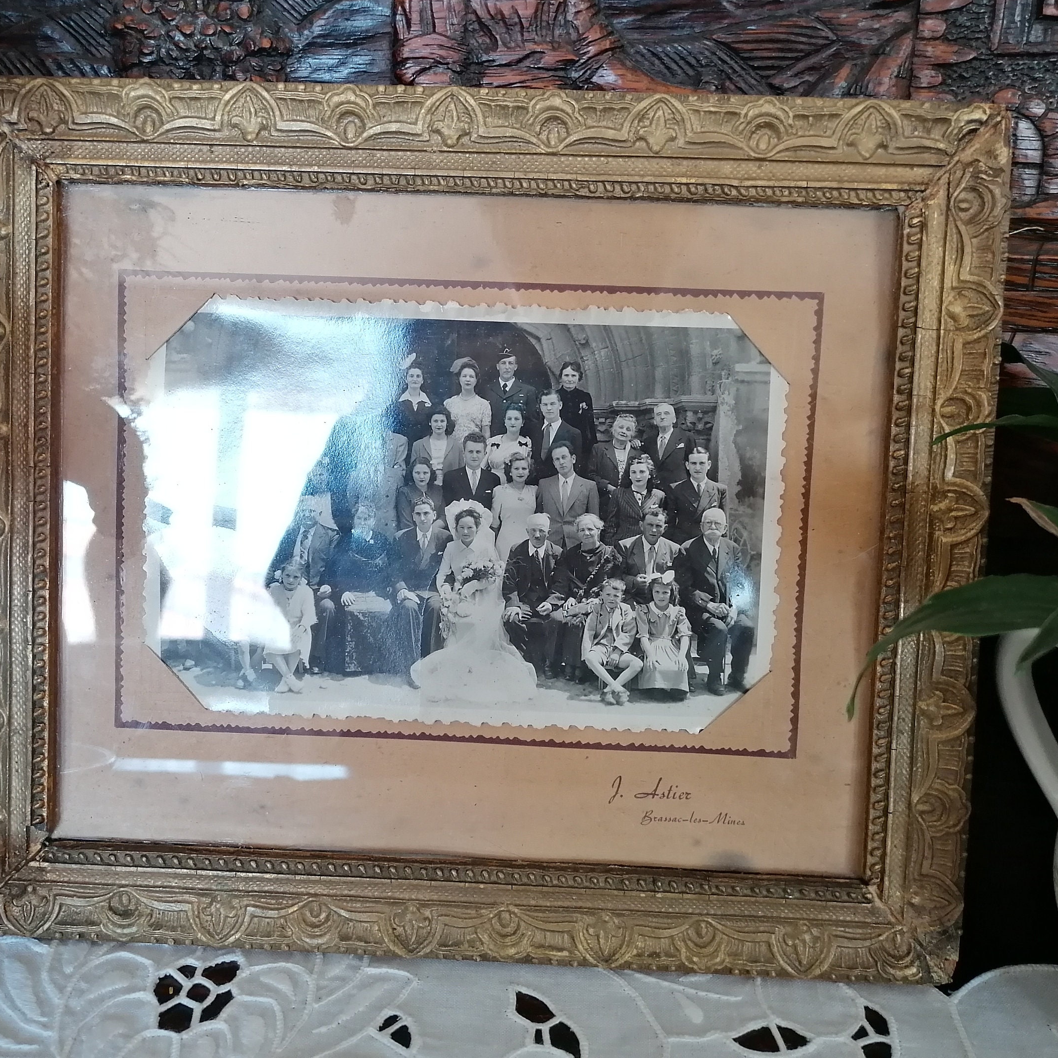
The longest measurement of the black and white group photograph @ (459,511) is around 0.19 m.
From the look of it, the black and white group photograph @ (459,511) is 0.38 m from the camera.
